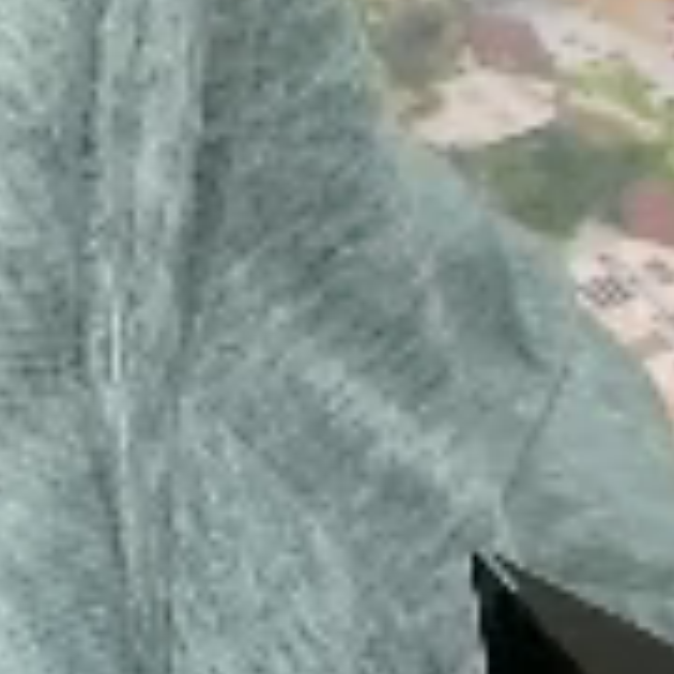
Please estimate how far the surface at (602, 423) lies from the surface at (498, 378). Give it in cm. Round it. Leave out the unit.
3
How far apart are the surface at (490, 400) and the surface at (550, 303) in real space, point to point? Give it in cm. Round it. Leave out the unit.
4
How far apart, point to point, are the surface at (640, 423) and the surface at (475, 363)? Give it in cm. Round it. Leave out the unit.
4
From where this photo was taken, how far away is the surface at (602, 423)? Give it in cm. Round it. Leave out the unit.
41
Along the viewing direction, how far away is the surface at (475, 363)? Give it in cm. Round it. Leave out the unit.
42
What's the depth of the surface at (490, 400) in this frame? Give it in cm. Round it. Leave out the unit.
41
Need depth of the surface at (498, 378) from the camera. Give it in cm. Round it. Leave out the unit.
42
